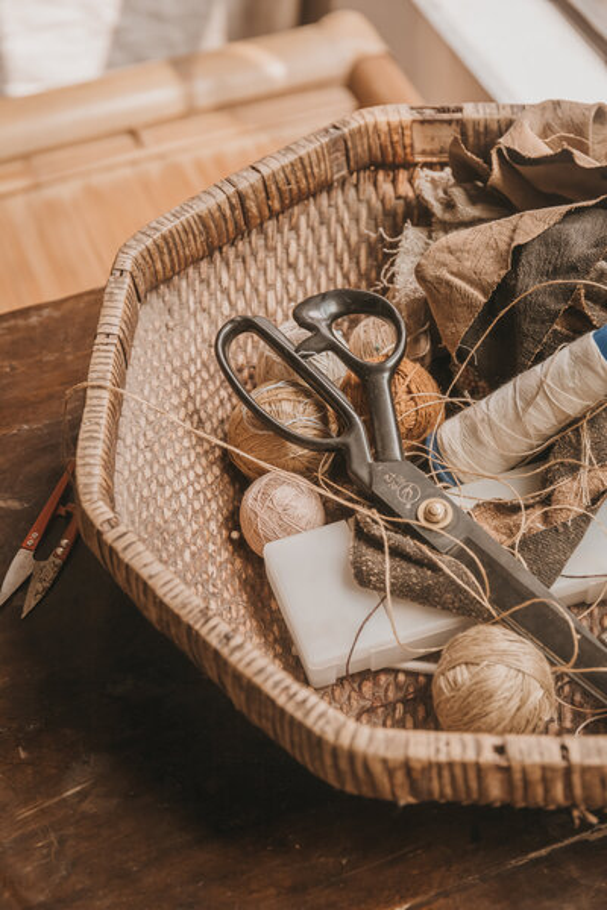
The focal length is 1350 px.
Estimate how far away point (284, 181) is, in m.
0.695
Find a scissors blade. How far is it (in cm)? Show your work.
Location: (41, 581)
Edges: (22, 618), (55, 555)
Apparent size = sqrt((55 - 22)^2 + (618 - 555)^2) = 71 px
Real size: about 3.5 cm
Distance from the camera = focal length * real size / apparent size = 1350 * 3.5 / 71 = 66.5 cm
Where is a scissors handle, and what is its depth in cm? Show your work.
Location: (310, 378)
Edges: (225, 323), (369, 466)
Apparent size = sqrt((369 - 225)^2 + (466 - 323)^2) = 203 px
Real size: about 9.6 cm
Distance from the camera = focal length * real size / apparent size = 1350 * 9.6 / 203 = 63.8 cm
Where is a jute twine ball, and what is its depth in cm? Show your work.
Location: (493, 683)
Edges: (436, 671), (556, 699)
Apparent size = sqrt((556 - 436)^2 + (699 - 671)^2) = 123 px
Real size: about 5.2 cm
Distance from the camera = focal length * real size / apparent size = 1350 * 5.2 / 123 = 57.1 cm
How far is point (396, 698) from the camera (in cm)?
61.9
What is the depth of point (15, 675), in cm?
63.3
